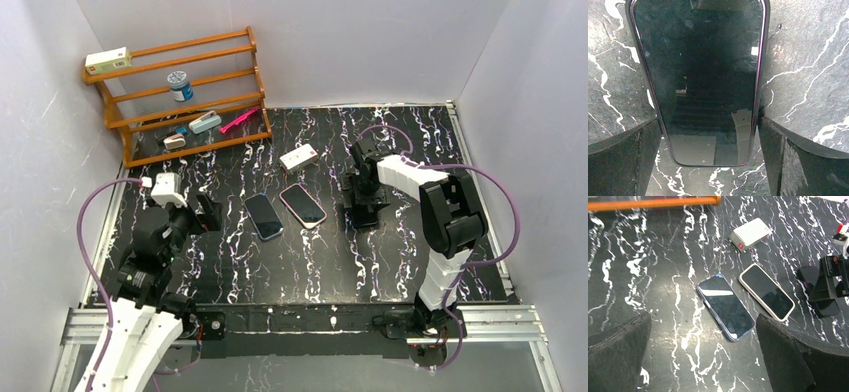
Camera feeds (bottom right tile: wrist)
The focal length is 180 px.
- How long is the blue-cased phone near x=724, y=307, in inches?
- Approximately 5.8 in.
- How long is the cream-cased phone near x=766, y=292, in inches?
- Approximately 5.9 in.
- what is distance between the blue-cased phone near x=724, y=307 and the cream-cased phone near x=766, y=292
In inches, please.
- Approximately 4.8 in.
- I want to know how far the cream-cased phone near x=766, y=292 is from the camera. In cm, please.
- Approximately 43.1 cm.
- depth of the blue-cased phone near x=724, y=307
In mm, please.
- That's 386 mm.
